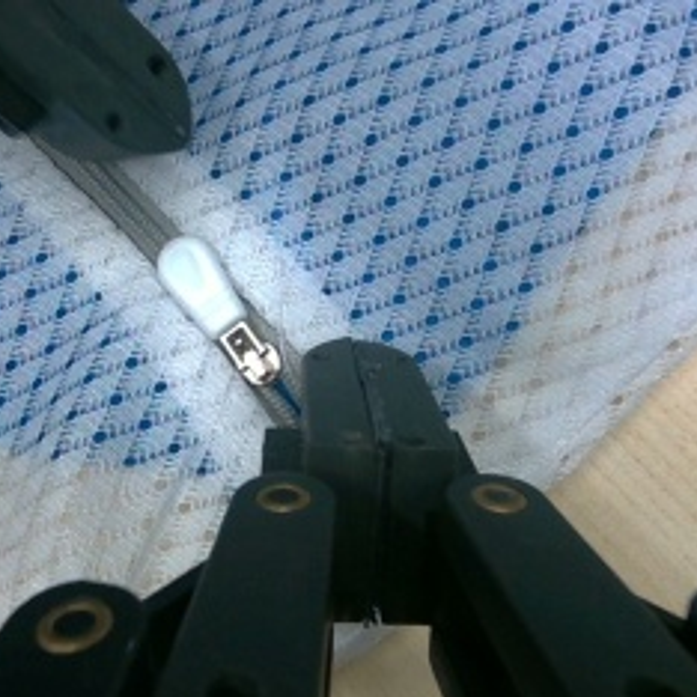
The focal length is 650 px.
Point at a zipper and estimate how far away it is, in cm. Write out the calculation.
Location: (263, 358)
Endpoints: (162, 281), (205, 244)
Apparent span = √((205 − 162)² + (281 − 244)²) = 57 px
Physical span ≈ 1.0 cm
Distance from the camera = focal length × physical span / apparent span = 650 × 1.0 / 57 = 11.4 cm
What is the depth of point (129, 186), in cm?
12.5
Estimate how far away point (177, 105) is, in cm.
11.0
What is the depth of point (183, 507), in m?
0.11
